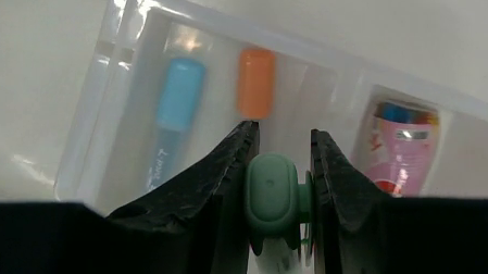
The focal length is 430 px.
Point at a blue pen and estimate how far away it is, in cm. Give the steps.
Position in the image: (178, 101)
Edge pixels: (156, 121), (188, 130)
Apparent span = sqrt((188 - 156)^2 + (130 - 121)^2) = 33 px
Physical span ≈ 2.1 cm
Distance from the camera = focal length * physical span / apparent span = 430 * 2.1 / 33 = 27.4 cm
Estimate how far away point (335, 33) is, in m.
0.306
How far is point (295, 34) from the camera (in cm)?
30.1
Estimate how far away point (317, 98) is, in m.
0.304
